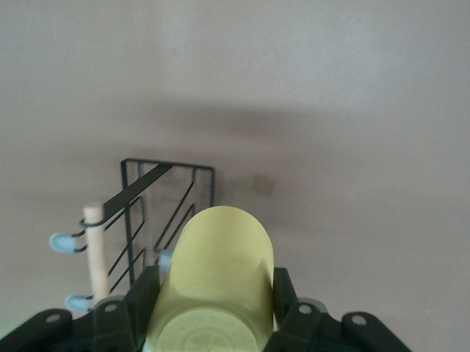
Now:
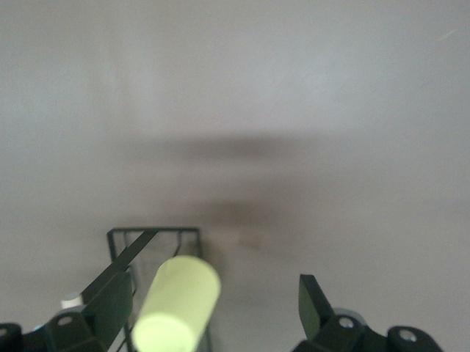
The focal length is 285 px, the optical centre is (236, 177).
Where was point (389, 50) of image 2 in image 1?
out of view
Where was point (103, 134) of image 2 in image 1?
[127, 57]
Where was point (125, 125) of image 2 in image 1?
[151, 50]
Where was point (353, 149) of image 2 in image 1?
[384, 104]
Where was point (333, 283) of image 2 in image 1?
[339, 237]
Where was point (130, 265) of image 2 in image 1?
[140, 196]
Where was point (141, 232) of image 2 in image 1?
[155, 165]
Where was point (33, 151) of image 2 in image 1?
[51, 67]
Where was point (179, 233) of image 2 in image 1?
[194, 170]
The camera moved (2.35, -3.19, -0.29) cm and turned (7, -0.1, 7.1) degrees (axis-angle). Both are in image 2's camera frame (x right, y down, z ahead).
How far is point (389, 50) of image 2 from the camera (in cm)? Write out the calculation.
Same point in image 1: out of view, so can't triangulate
Depth by eye ≈ 31.2 cm
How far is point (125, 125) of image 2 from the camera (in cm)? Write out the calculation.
Same point in image 1: (151, 50)
Lens distortion: small
Without the rotation = (151, 50) rotated by (-7, 0.1, -7.1) degrees = (143, 100)
Parallax in y = 100 − 125 = -25 px
Pixels from centre = 100 − 177 = -77 px
Depth = (focal length × move down − pixels from centre × move ahead) ÷ parallax = (285 × (-3.19) − (-77) × (-0.29)) ÷ (-25) = (-909.15 − 22.33) ÷ (-25) = -931.48 ÷ (-25) = 37.3 cm
